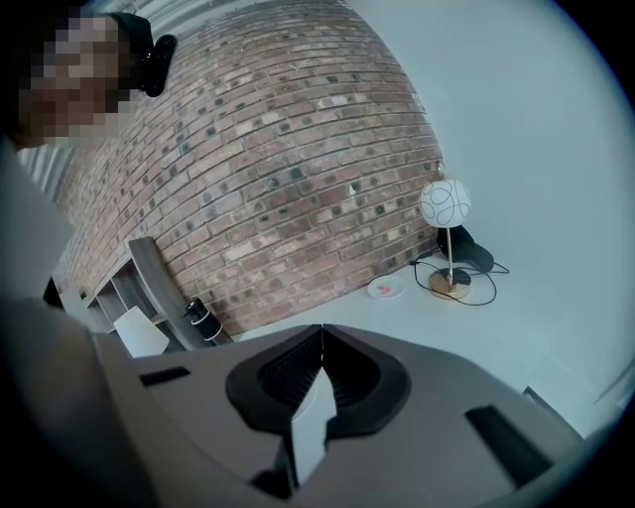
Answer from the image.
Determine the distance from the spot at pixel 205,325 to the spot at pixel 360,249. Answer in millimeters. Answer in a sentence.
A string stretched from the spot at pixel 205,325 to the spot at pixel 360,249 would measure 675 mm.

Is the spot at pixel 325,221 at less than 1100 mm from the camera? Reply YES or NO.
YES

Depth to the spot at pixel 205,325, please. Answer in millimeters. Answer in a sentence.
In camera coordinates, the spot at pixel 205,325 has a depth of 447 mm.

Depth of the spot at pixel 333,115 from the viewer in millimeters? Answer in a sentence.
In camera coordinates, the spot at pixel 333,115 has a depth of 452 mm.

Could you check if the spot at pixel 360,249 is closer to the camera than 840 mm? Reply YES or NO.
YES

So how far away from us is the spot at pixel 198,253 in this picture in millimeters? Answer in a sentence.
The depth of the spot at pixel 198,253 is 492 mm.

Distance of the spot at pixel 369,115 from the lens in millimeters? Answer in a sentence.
The camera depth at the spot at pixel 369,115 is 469 mm.

